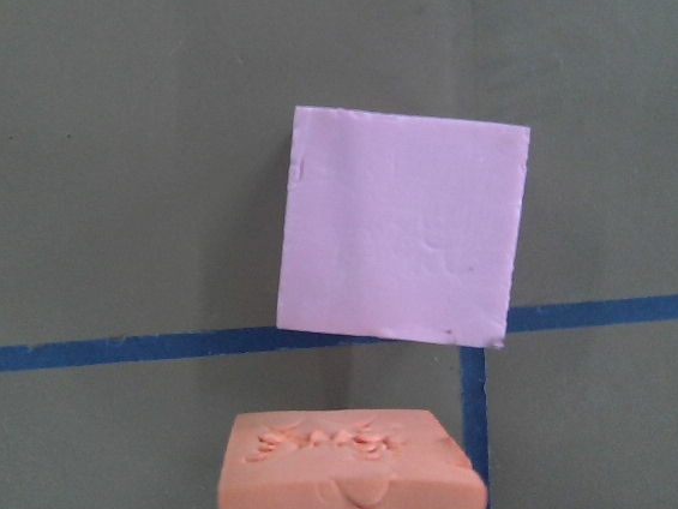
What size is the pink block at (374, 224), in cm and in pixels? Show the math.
Actual size ≈ 6.1 cm
Edge pixels: (286, 216), (517, 237)
Size in pixels = √((517 − 286)² + (237 − 216)²) = 232 px
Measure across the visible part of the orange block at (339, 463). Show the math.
Actual size ≈ 5.7 cm
Edge pixels: (223, 463), (469, 463)
Size in pixels = 469 − 223 = 246 px
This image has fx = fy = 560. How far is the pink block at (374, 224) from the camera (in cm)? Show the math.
Distance = focal length × actual size / size in pixels = 560 × 6.1 / 232 = 14.7 cm
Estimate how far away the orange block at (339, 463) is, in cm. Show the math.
Distance = focal length × actual size / size in pixels = 560 × 5.7 / 246 = 13.0 cm
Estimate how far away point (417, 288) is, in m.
0.15
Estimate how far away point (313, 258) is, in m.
0.15
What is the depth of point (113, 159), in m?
0.20
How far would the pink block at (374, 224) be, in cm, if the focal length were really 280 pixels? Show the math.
Distance = focal length × actual size / size in pixels = 280 × 6.1 / 232 = 7.4 cm
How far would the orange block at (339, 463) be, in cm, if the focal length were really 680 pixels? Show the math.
Distance = focal length × actual size / size in pixels = 680 × 5.7 / 246 = 15.8 cm
